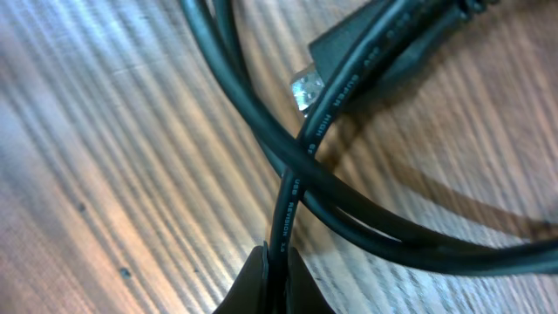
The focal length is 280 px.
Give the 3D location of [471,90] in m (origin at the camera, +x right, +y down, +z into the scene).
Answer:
(0.054, -0.018, 0.077)

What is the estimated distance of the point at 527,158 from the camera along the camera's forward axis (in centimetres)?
7.9

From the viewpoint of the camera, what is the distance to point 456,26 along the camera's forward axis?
6.7 cm

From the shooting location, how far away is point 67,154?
112 mm

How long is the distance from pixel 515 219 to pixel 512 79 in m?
0.04

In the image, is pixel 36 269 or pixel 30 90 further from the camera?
pixel 36 269

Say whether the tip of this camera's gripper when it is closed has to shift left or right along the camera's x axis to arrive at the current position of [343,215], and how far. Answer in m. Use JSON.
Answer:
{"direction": "right", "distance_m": 0.020}

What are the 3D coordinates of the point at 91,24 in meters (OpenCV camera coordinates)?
(-0.063, -0.045, 0.095)

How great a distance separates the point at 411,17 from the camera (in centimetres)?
6.4

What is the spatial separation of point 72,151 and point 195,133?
5.5cm

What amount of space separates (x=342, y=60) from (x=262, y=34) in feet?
0.10

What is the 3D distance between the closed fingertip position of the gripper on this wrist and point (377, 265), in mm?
35

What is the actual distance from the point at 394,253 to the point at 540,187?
46mm

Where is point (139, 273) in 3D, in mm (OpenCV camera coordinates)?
(-59, 51, 121)

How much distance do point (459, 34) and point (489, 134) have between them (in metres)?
0.03

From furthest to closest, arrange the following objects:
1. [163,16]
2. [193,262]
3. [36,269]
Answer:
[36,269]
[193,262]
[163,16]

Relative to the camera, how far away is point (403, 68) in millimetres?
71

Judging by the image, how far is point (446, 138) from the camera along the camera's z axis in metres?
0.08

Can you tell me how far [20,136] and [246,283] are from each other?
0.12m

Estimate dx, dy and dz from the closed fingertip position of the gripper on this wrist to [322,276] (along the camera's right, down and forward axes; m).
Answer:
(0.017, 0.009, 0.008)

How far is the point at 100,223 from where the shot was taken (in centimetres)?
11.8

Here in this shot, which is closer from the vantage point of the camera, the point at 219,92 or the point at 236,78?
the point at 236,78

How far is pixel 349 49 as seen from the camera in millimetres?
67

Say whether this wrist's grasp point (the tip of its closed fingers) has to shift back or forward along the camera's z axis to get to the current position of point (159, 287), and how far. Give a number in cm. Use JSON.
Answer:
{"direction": "forward", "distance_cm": 2.6}

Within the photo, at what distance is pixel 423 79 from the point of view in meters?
0.08

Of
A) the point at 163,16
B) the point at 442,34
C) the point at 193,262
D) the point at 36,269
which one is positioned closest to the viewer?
the point at 442,34

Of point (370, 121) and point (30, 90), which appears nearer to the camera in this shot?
point (370, 121)
